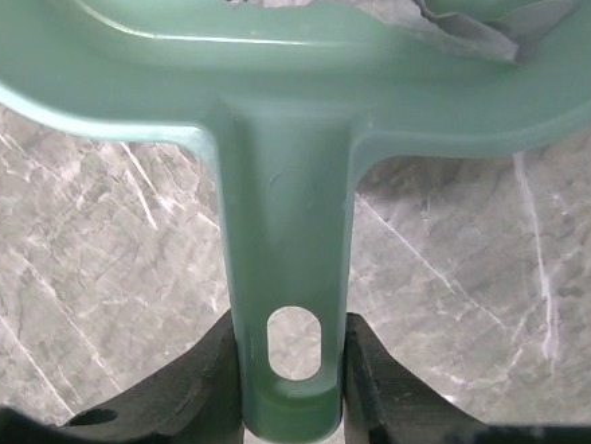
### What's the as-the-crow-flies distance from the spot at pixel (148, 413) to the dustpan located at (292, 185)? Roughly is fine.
5 cm

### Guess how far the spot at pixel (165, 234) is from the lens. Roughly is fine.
20 cm

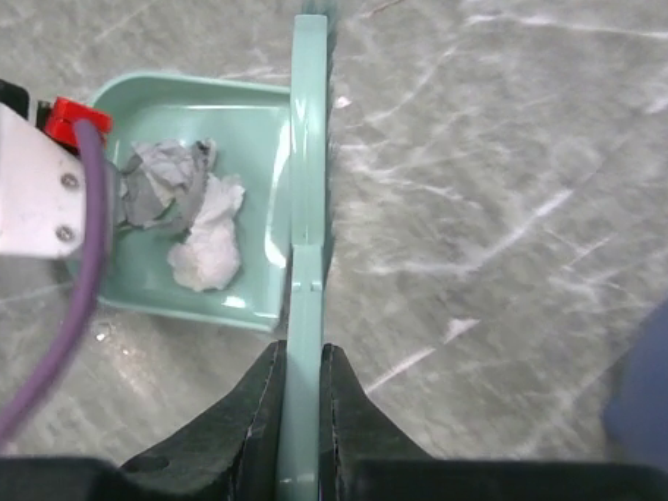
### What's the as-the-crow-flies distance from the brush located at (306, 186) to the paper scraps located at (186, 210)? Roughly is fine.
23 cm

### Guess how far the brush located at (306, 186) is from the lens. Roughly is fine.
14 cm

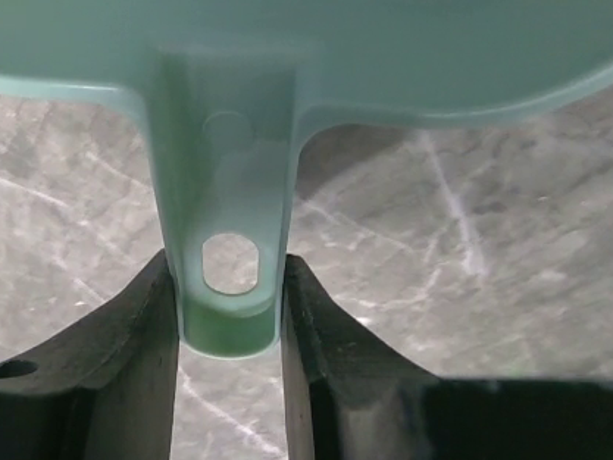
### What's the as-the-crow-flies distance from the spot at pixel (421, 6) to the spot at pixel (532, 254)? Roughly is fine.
10 cm

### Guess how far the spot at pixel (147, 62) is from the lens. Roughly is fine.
10 cm

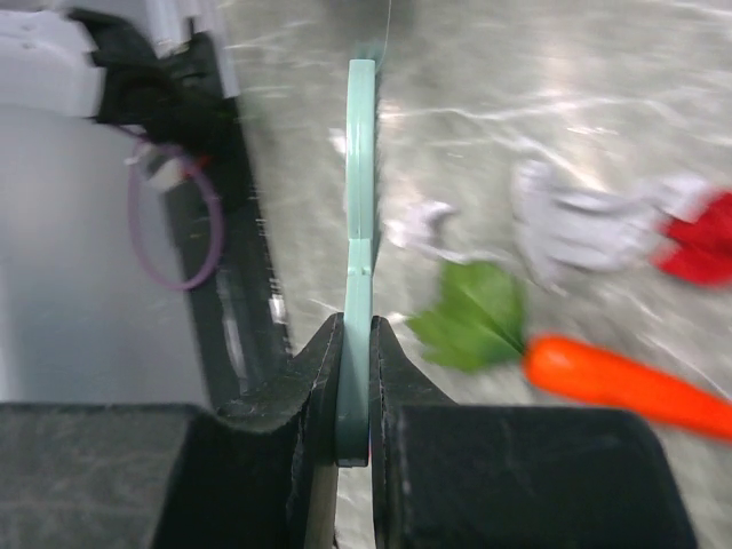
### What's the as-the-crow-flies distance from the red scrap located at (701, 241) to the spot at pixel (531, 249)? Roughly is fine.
11 cm

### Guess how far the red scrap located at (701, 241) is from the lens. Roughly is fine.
30 cm

